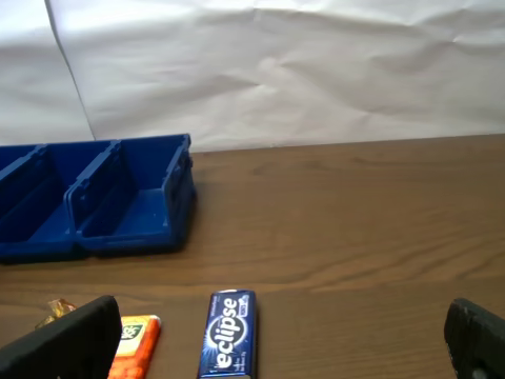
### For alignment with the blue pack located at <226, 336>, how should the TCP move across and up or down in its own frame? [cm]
You'd move 4.6cm left and 14.3cm down.

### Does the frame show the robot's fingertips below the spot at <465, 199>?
Yes.

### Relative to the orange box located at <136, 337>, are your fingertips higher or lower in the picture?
In the picture, the fingertips appear higher than the orange box located at <136, 337>.

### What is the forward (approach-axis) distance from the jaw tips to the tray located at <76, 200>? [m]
Roughly 0.230m ahead of the tips.

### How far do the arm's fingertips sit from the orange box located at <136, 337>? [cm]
roughly 22.2cm

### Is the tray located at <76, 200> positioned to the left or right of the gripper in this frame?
My answer: left.

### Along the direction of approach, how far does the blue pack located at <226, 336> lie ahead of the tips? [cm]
Still 10.2cm.

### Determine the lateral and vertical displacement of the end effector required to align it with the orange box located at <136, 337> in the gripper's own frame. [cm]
Shift 11.9cm left and 15.3cm down.

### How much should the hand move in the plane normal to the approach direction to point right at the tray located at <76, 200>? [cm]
It's 22.0cm left and 10.0cm down in the gripper's frame.

